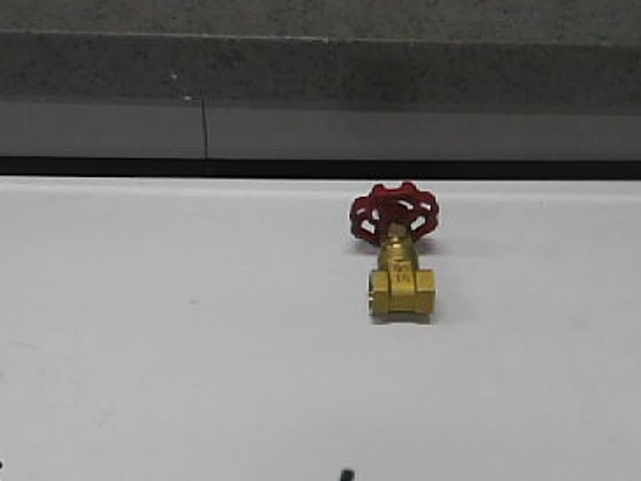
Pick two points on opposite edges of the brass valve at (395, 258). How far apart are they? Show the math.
True span ≈ 7.3 cm
Endpoints: (395, 188), (395, 313)
Apparent span = 313 - 188 = 125 px
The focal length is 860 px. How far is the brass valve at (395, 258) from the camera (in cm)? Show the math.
Distance from the camera = focal length × true span / apparent span = 860 × 7.3 / 125 = 50.2 cm
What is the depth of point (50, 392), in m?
0.431
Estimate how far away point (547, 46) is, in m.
0.491
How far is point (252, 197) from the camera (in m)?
0.548
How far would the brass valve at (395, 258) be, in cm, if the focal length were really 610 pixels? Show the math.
Distance from the camera = focal length × true span / apparent span = 610 × 7.3 / 125 = 35.6 cm
